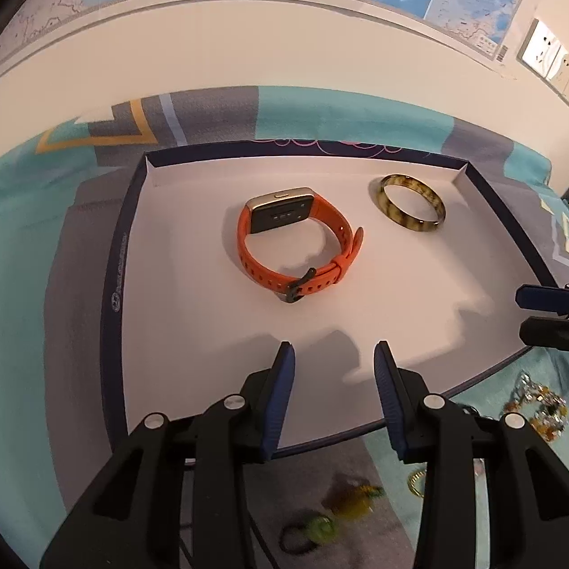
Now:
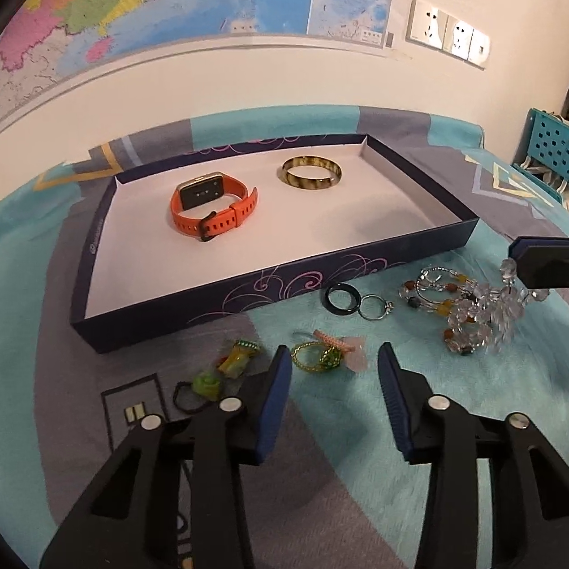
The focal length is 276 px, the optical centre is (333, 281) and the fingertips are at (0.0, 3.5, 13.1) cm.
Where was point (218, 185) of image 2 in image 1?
[305, 207]
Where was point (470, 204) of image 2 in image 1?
[557, 279]
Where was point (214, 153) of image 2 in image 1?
[294, 147]
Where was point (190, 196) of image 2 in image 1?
[265, 219]
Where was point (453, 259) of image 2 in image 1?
[540, 359]
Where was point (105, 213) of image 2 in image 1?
[129, 223]
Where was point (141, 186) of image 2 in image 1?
[184, 173]
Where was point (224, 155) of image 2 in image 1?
[307, 152]
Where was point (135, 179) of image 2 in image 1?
[176, 163]
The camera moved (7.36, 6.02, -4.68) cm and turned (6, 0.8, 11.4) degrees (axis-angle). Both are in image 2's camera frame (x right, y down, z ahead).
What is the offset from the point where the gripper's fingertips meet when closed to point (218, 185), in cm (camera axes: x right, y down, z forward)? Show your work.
Match in image 1: (305, 207)
Lens distortion: too large to triangulate
Depth: about 21.4 cm
Right of the camera: about -9.9 cm
Down from the camera: about -8.3 cm
Offset = (right, down, depth) - fingertips = (-9.9, -8.3, 21.4) - (0.0, 3.5, 13.1) = (-9.9, -11.8, 8.3) cm
Would the fingertips close on that exact spot? no
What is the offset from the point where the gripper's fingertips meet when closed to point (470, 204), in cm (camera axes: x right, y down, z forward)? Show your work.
Match in image 1: (557, 279)
Lens distortion: too large to triangulate
Depth: about 28.4 cm
Right of the camera: about 15.9 cm
Down from the camera: about -9.0 cm
Offset = (right, down, depth) - fingertips = (15.9, -9.0, 28.4) - (0.0, 3.5, 13.1) = (15.9, -12.5, 15.3) cm
Would the fingertips close on that exact spot? no
